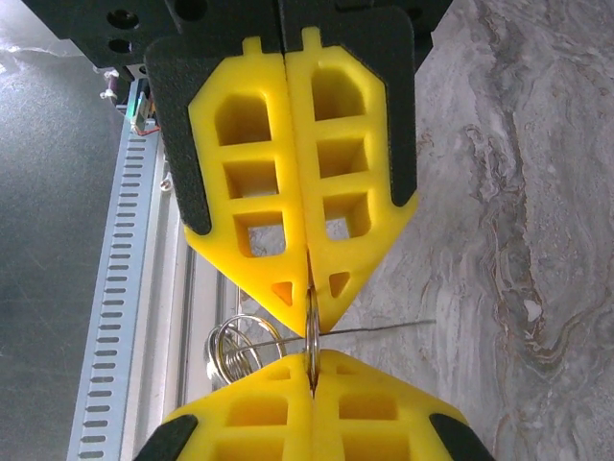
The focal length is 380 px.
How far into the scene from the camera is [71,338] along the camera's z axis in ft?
1.061

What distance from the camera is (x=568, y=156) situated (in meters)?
0.453

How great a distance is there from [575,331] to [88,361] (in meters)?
0.457

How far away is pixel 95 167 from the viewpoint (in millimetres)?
386

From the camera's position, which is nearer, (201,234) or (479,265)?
(201,234)

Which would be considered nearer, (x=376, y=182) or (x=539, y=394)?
(x=376, y=182)

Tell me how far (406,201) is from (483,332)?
33.2 centimetres

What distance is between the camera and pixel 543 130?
1.521 feet

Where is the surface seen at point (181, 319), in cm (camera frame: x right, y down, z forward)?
(-11.4, 8.0, 33.8)

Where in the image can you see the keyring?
[314,332]

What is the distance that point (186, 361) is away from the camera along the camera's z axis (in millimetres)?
325

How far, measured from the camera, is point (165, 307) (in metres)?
0.341

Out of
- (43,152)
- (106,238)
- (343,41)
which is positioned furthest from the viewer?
(43,152)

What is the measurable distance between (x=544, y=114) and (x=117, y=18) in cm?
53.1

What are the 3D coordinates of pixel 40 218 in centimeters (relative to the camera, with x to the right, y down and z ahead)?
(-26.0, -1.2, 36.0)

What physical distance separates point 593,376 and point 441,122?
30.8 cm

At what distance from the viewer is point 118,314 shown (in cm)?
33.5

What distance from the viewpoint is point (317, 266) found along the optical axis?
0.272 ft
